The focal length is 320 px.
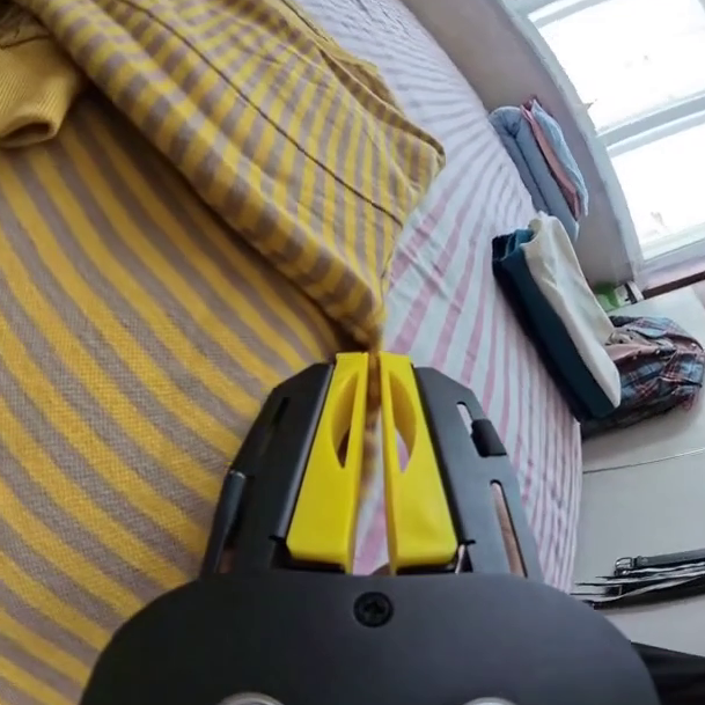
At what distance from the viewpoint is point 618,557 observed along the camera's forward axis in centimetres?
80.9

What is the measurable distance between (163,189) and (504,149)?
1289 mm

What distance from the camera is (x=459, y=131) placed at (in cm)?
65.1

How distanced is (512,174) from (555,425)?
2.907 ft

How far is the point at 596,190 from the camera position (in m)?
1.43

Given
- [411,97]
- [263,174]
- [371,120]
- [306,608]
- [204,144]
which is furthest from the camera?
[411,97]

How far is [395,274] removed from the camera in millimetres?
275

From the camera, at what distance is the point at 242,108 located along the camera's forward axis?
181 millimetres

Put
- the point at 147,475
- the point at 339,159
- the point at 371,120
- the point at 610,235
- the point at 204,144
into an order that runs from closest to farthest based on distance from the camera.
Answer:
the point at 147,475 < the point at 204,144 < the point at 339,159 < the point at 371,120 < the point at 610,235

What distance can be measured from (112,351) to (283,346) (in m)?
0.08

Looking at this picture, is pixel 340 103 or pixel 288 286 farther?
pixel 340 103

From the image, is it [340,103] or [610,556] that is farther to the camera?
[610,556]

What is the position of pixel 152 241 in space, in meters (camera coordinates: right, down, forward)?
(-0.096, -0.053, 0.134)

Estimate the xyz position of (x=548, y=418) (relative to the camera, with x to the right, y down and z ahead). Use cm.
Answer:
(31.2, 10.5, 45.4)

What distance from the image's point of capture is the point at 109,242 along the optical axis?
119 mm

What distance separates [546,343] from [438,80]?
2.614 feet

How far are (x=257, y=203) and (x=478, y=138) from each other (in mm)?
936

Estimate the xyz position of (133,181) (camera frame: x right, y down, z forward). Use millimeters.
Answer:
(-112, -86, 130)

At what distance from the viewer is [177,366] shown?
0.13 meters

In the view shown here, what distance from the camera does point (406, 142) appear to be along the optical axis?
0.33 m

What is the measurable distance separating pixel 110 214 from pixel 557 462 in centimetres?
59.4

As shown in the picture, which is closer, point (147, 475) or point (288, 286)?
point (147, 475)

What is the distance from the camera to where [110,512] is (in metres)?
0.09
